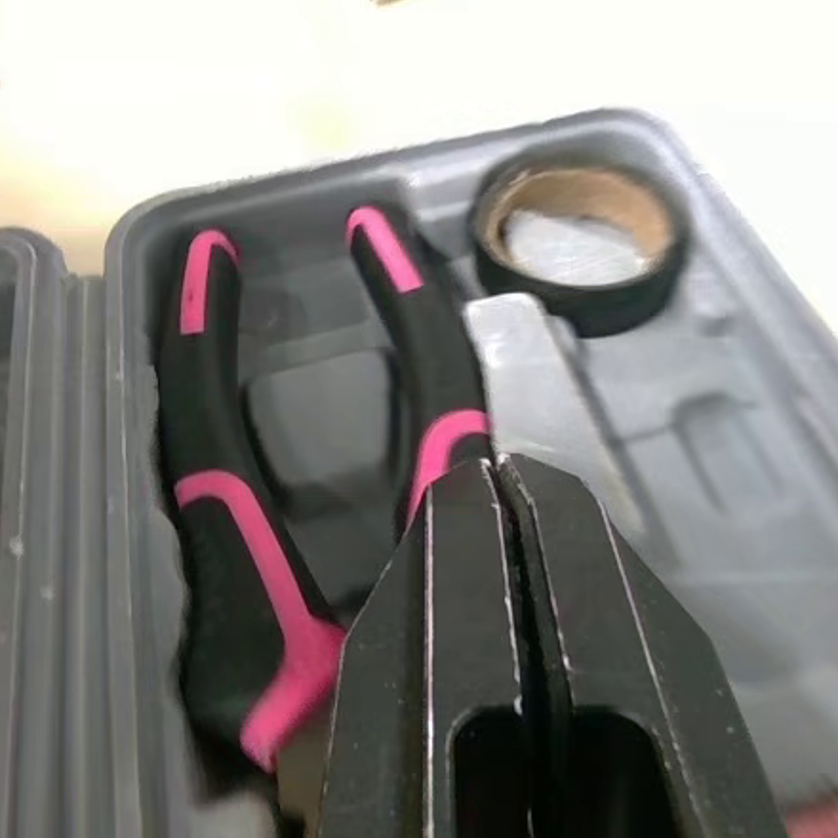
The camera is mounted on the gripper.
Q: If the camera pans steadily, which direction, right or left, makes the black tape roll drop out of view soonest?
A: left
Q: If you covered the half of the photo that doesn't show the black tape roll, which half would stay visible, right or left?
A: right
